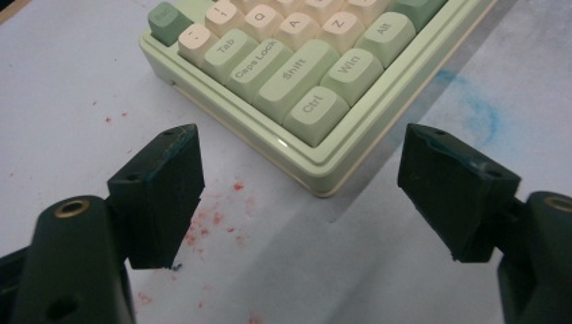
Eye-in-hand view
Hey, how wide's the Ctrl key @ (319,111)? Use inches. Answer: About 0.8 in.
What's the camera's distance to the keyboard? Use inches. Answer: Roughly 4.8 in from the viewpoint.
What's the range from the camera to the Ctrl key @ (319,111)? Use inches. Answer: The depth is 4.5 in.
